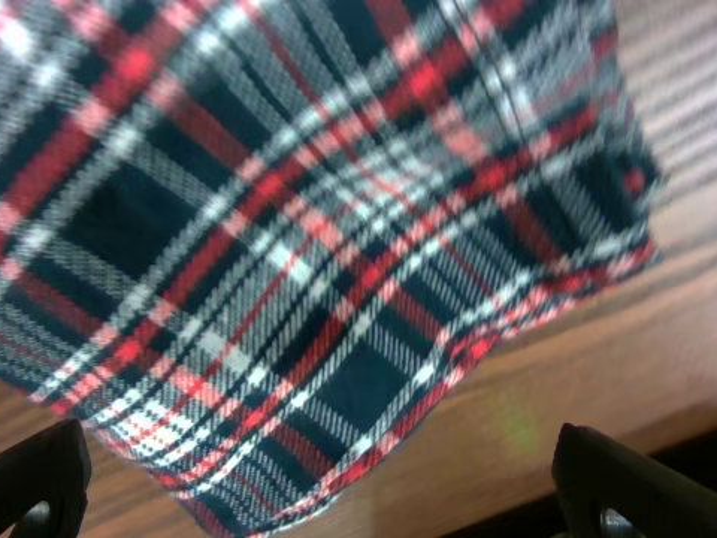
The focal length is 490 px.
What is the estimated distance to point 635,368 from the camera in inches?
7.73

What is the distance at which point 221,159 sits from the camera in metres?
0.094

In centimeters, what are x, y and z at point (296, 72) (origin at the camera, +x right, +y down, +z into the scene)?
(-1.1, -3.6, 8.7)

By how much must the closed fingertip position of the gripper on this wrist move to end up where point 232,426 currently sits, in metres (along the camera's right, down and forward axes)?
(-0.028, 0.007, 0.030)

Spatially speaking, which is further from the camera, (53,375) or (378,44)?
(53,375)

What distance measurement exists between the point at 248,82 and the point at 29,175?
0.144 ft

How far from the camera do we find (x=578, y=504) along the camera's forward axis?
0.090 metres

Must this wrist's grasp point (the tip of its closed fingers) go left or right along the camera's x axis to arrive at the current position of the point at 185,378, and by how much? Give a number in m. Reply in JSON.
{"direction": "left", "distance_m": 0.037}

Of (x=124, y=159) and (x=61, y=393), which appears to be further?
(x=61, y=393)

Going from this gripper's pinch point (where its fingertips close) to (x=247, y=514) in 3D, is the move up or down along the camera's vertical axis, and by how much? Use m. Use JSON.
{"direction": "down", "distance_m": 0.037}

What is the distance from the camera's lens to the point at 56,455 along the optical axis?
3.11 inches

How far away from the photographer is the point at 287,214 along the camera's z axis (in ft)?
0.360

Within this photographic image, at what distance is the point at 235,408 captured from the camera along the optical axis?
0.122m

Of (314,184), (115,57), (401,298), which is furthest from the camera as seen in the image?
(401,298)

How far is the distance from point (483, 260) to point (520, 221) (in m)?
0.014

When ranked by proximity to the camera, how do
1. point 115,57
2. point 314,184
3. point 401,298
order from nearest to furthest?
point 115,57, point 314,184, point 401,298

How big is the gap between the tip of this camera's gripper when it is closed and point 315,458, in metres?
0.043

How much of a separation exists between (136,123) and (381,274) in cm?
6.7

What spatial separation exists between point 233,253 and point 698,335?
181 millimetres

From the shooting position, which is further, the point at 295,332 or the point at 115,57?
the point at 295,332

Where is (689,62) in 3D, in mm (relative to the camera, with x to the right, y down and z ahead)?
(92, -58, 139)

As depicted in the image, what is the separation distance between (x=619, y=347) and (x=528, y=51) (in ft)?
0.468

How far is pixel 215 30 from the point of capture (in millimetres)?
80

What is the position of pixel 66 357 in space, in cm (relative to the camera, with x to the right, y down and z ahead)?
(-6.8, 2.1, 10.9)

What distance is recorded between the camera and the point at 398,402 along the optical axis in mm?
135

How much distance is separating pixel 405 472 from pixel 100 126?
0.618 ft

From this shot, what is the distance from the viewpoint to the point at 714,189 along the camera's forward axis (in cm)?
16.0
